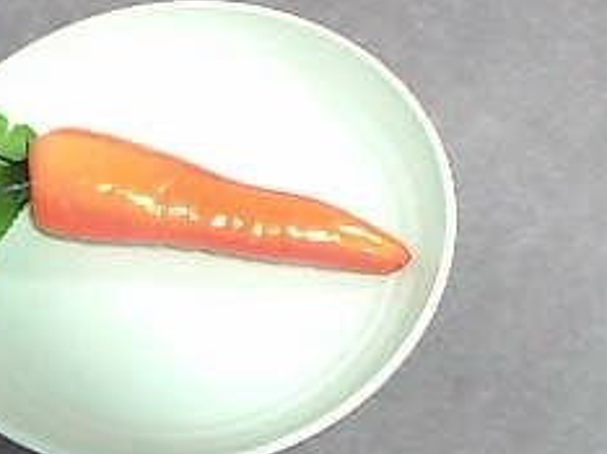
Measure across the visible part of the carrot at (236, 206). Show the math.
True span ≈ 12.6 cm
Endpoints: (30, 177), (374, 226)
Apparent span = √((374 − 30)² + (226 − 177)²) = 347 px
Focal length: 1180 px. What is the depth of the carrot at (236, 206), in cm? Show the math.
Distance = focal length × true span / apparent span = 1180 × 12.6 / 347 = 42.8 cm
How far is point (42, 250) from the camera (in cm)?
44.7
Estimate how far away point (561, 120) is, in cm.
48.0
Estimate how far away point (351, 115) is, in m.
0.46
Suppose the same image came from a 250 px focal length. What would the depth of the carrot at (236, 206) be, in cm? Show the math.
Distance = focal length × true span / apparent span = 250 × 12.6 / 347 = 9.1 cm
